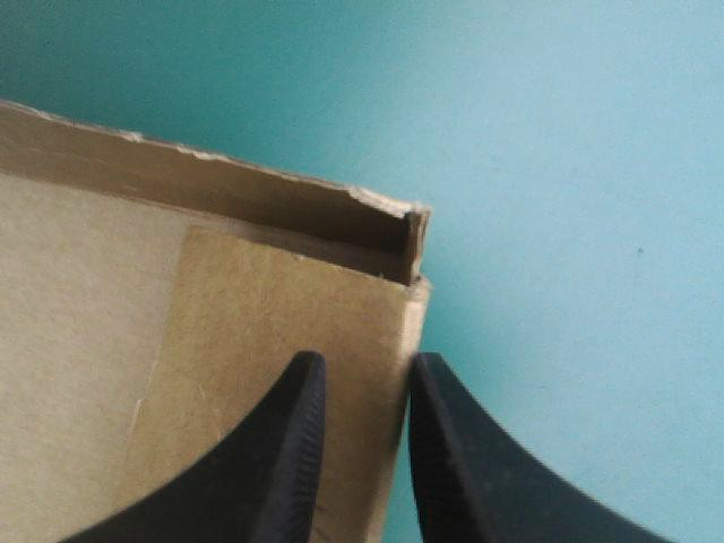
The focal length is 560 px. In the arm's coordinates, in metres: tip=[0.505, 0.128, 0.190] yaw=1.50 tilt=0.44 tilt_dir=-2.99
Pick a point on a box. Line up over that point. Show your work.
Box: at (170, 272)
Spot straight below the gripper: (367, 392)
Error right in the image ~ -0.086 m
Error up in the image ~ 0.027 m
Image right, in the arm's axes = (cos(yaw), sin(yaw)) = (cos(1.50), sin(1.50)) = (0.071, 0.997)
Image up, in the arm's axes = (-sin(yaw), cos(yaw)) = (-0.997, 0.071)
Move = error right * image right + error up * image up = -0.086 * (0.071, 0.997) + 0.027 * (-0.997, 0.071) = (-0.033, -0.084) m
Goal = tip + move = (0.505, 0.128) + (-0.033, -0.084) = (0.472, 0.044) m
Distance to move = sqrt((-0.033)**2 + (-0.084)**2) = 0.090 m
Lined up to begin with (within 0.02 m)? 0.090 >= 0.02, so no
